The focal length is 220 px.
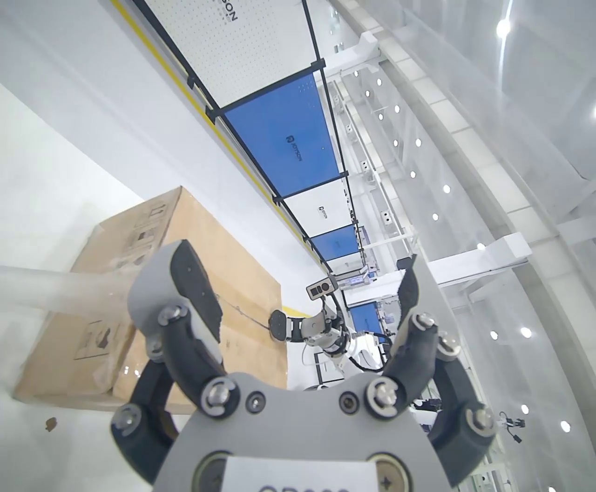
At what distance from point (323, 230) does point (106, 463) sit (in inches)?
167.64

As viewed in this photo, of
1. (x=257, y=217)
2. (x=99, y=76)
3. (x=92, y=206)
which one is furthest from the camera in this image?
(x=257, y=217)

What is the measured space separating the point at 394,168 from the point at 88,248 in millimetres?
7392

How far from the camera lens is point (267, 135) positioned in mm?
2406

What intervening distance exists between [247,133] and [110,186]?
2294 millimetres

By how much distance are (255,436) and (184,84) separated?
247.4 cm

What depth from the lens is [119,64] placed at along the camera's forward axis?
1162mm

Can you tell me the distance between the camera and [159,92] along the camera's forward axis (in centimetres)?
145.2

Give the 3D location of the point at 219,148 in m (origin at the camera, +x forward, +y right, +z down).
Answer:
(2.096, -0.806, -0.935)

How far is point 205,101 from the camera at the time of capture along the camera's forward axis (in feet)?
6.816

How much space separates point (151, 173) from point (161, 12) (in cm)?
127.0

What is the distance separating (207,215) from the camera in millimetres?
322

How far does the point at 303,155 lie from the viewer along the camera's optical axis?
2732 millimetres

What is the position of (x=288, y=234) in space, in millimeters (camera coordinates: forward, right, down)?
(3714, -234, -192)

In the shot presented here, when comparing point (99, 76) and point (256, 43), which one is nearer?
point (99, 76)

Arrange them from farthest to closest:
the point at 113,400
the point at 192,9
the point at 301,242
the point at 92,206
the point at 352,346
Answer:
the point at 301,242, the point at 192,9, the point at 352,346, the point at 92,206, the point at 113,400

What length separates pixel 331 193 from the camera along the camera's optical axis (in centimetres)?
346.2

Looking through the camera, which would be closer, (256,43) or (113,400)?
(113,400)

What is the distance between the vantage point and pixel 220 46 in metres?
1.661

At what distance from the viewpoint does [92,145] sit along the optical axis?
90.2cm

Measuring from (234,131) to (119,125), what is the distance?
1381mm

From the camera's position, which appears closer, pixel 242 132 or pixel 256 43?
pixel 256 43

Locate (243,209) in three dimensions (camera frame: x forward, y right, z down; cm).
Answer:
(224.2, -60.4, -37.1)
